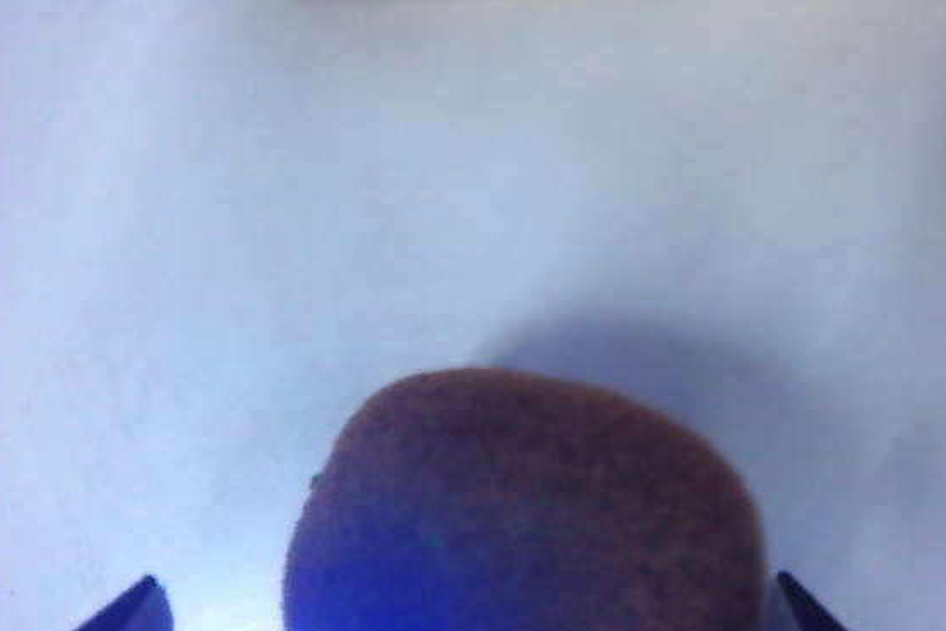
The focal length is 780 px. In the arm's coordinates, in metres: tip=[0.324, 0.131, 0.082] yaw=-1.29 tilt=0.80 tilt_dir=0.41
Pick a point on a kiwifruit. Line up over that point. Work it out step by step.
Kiwifruit: at (521, 535)
Going straight down, the gripper lands at: (475, 582)
Offset right in the picture ≈ 0.006 m
Offset up in the picture ≈ 0.007 m
Picture right, in the arm's axes = (cos(yaw), sin(yaw)) = (cos(-1.29), sin(-1.29)) = (0.277, -0.961)
Picture up, in the arm's axes = (-sin(yaw), cos(yaw)) = (0.961, 0.277)
Move = offset right × picture right + offset up × picture up = 0.006 × (0.277, -0.961) + 0.007 × (0.961, 0.277) = (0.008, -0.004) m
Goal = tip + move = (0.324, 0.131) + (0.008, -0.004) = (0.332, 0.127) m
Length of the move = √(0.008² + (-0.004)²) = 0.009 m
Lined up before the move (within 0.02 m)? 0.009 < 0.02, so yes
